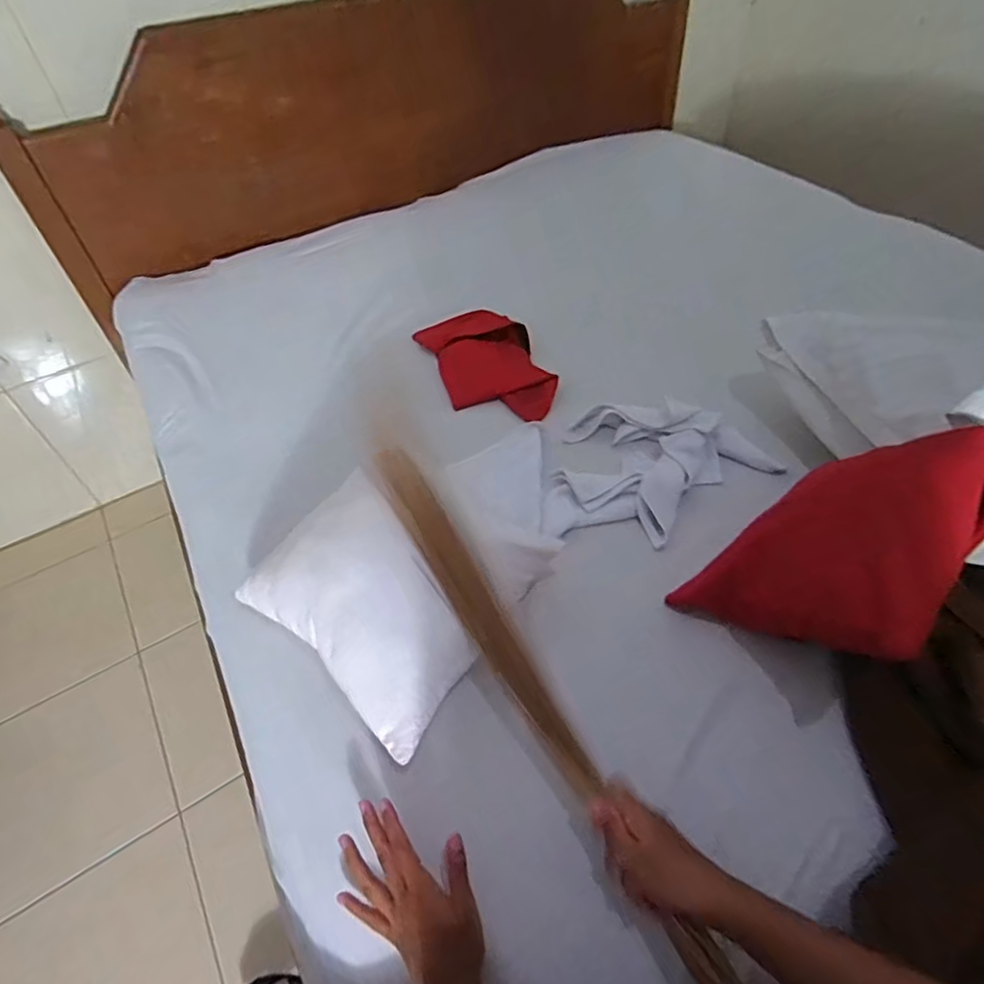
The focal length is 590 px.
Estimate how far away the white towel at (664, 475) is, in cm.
80.7
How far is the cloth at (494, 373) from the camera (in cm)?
100.7
